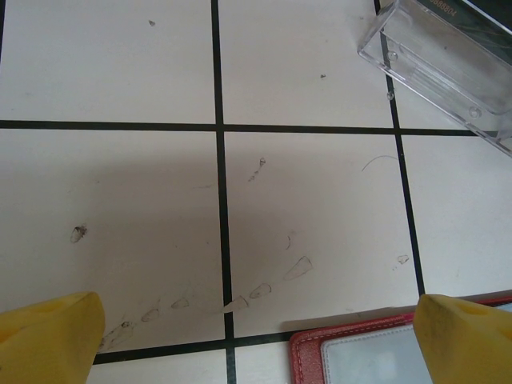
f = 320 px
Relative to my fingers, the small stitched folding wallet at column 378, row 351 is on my right.
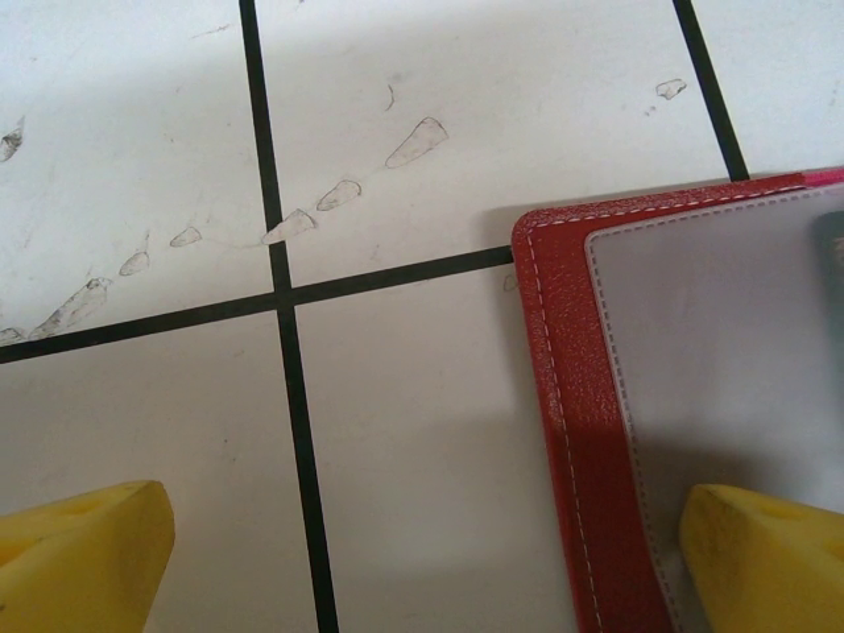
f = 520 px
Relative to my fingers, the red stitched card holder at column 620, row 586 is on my right.
